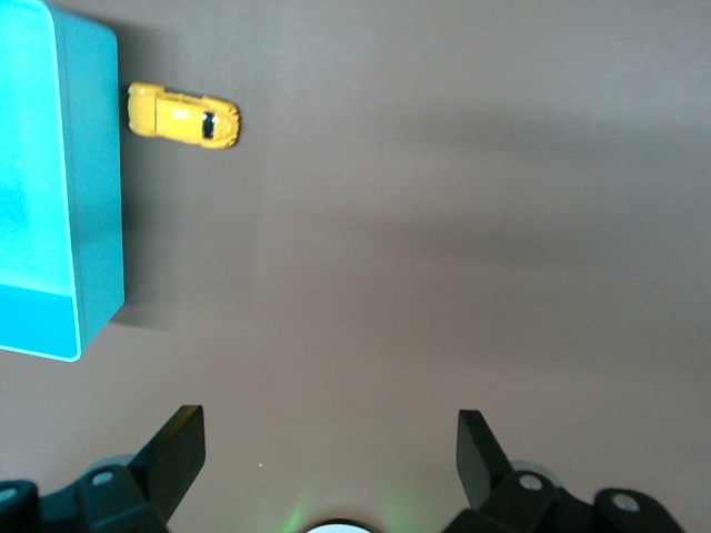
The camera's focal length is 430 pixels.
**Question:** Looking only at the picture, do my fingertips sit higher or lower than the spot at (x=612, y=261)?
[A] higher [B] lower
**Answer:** B

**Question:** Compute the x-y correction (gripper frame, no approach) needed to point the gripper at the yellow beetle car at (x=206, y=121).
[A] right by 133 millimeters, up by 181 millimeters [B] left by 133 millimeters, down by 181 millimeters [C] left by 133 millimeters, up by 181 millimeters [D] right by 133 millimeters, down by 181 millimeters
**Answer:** C

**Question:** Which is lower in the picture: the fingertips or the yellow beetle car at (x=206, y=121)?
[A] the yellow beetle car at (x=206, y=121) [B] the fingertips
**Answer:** B

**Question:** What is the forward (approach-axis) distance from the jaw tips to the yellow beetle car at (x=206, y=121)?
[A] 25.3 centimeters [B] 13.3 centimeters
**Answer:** A

